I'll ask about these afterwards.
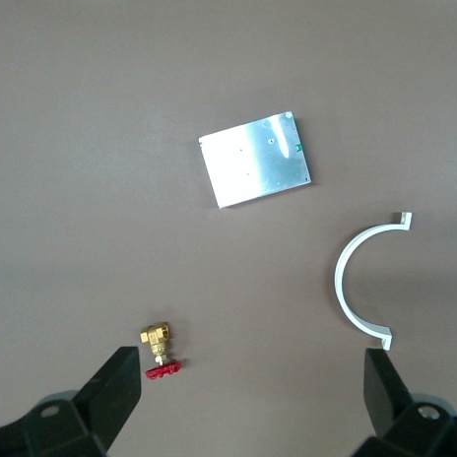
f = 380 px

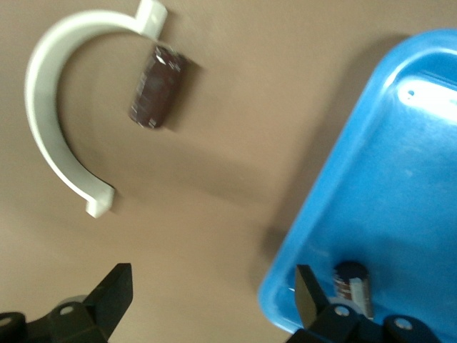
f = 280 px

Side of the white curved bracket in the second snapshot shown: left.
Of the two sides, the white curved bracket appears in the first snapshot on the right.
